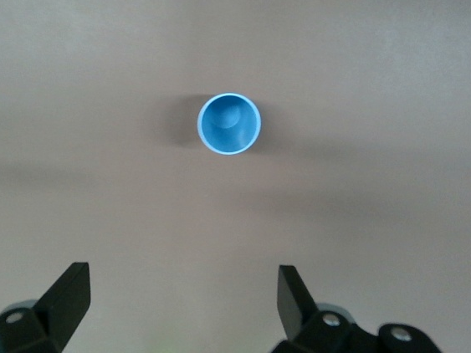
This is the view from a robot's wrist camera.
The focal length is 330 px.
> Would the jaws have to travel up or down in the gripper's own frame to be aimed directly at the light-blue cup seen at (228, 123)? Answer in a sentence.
To aim directly at the light-blue cup seen at (228, 123), the end effector must shift, in its own frame, up.
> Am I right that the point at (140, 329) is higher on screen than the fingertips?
No.
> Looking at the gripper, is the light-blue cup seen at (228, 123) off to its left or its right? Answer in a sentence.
With the gripper as reference, the light-blue cup seen at (228, 123) sits to the right.
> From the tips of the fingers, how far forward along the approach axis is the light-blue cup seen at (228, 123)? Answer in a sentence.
The remaining forward travel before the fingers are even with the light-blue cup seen at (228, 123) is 14.1 inches.
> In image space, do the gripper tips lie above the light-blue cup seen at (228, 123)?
No.
